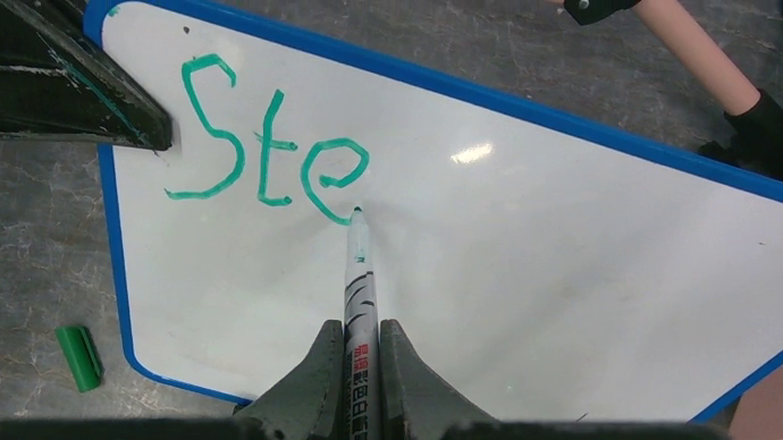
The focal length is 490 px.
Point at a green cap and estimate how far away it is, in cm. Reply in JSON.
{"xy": [73, 335], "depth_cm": 29.5}
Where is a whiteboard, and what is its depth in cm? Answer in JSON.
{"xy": [611, 275], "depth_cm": 20.0}
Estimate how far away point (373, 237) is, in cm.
20.3
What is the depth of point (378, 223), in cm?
19.8
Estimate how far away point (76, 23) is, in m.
0.159
